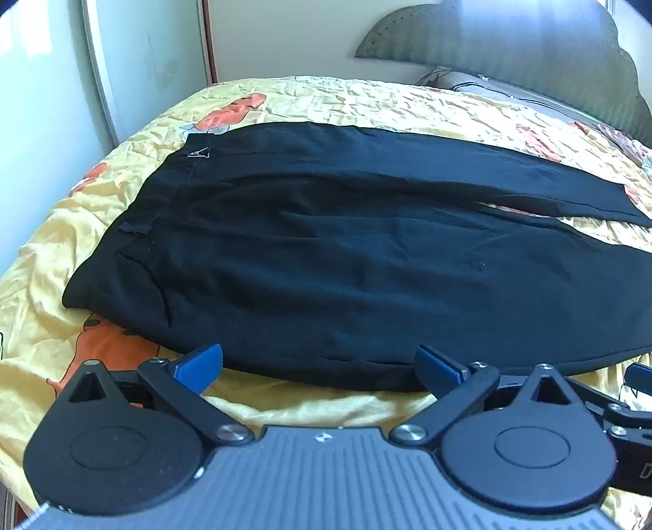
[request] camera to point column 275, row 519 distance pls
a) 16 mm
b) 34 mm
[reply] b)
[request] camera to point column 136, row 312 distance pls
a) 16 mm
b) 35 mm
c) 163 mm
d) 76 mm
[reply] c)
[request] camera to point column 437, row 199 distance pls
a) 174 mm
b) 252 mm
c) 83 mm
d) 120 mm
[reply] b)
